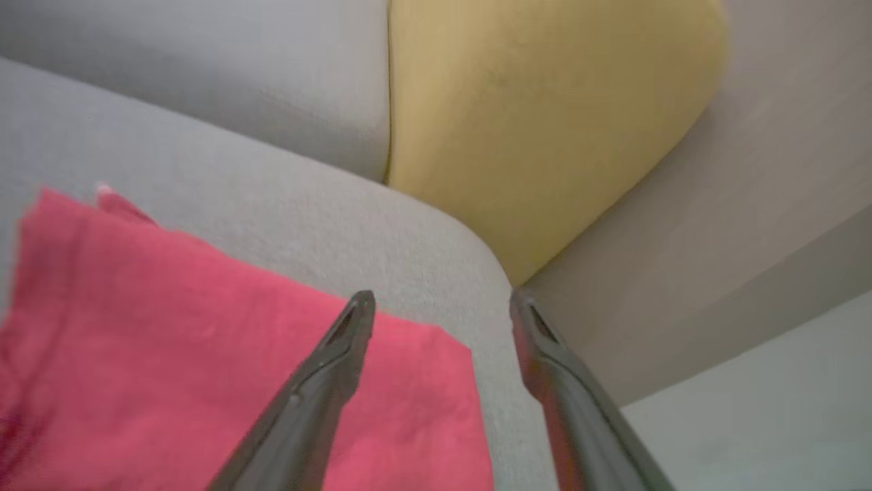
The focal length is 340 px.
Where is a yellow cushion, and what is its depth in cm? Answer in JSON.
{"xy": [532, 123], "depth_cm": 38.6}
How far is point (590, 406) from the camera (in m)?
0.068
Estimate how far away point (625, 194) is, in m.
0.499
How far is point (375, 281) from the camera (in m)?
0.237
